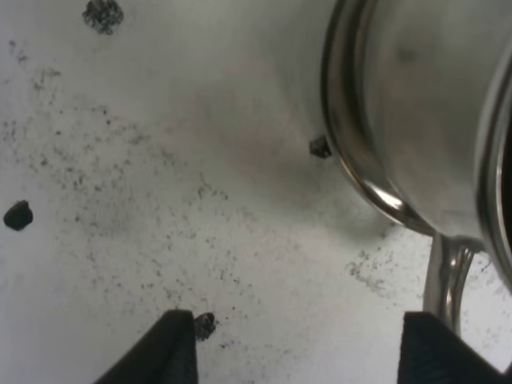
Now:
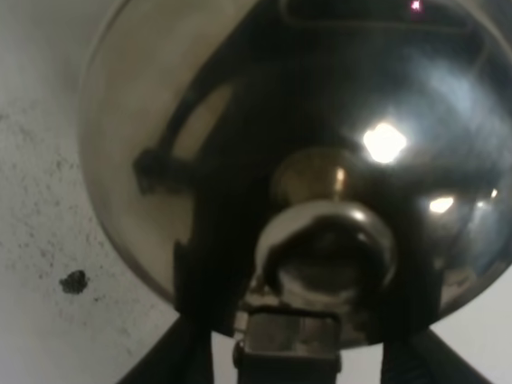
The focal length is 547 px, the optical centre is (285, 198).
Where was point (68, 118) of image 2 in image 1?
[218, 138]
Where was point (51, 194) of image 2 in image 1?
[187, 225]
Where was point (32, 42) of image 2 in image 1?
[188, 52]
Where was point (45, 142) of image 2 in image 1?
[189, 165]
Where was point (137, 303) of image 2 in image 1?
[269, 349]
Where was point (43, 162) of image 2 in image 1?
[183, 188]
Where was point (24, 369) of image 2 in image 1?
out of view
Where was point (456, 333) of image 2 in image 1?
out of view
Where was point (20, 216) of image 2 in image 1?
[148, 252]
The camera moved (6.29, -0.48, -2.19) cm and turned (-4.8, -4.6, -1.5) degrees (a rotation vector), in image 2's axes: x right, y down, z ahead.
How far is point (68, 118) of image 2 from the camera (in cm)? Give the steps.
Same point in image 1: (218, 138)
Lens distortion: small
With the camera's turn undone = (218, 138) rotated by (4.8, 4.6, 1.5) degrees = (264, 90)
Disparity in x = 264 - 68 = 196 px
Pixels from centre = 264 - 285 = -21 px
Depth = (focal length * move right - pixels from centre * move ahead) / disparity = (547 * 6.29 - (-21) * (-2.19)) / 196 = (3440.63 - 45.99) / 196 = 3394.64 / 196 = 17.3 cm
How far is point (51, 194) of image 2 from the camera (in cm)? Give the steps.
Same point in image 1: (187, 225)
Lens distortion: small
With the camera's turn undone = (187, 225) rotated by (4.8, 4.6, 1.5) degrees = (232, 177)
Disparity in x = 232 - 51 = 181 px
Pixels from centre = 232 - 285 = -53 px
Depth = (focal length * move right - pixels from centre * move ahead) / disparity = (547 * 6.29 - (-53) * (-2.19)) / 181 = (3440.63 - 116.07) / 181 = 3324.56 / 181 = 18.4 cm
